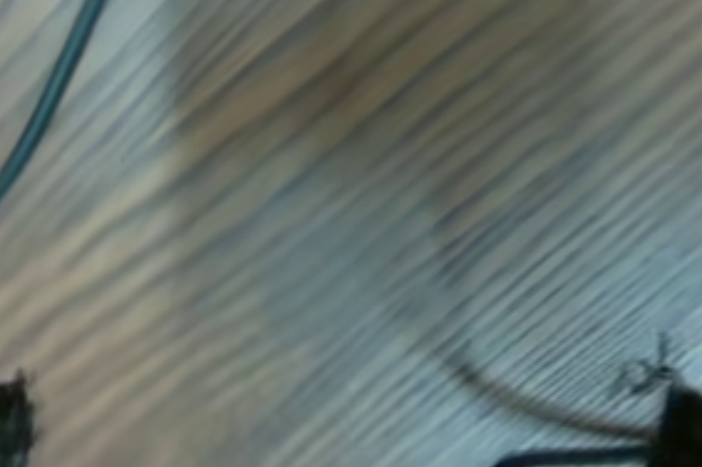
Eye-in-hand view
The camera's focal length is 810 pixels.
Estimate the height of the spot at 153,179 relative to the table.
About 0.0 cm.
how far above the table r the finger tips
About 10.7 cm.
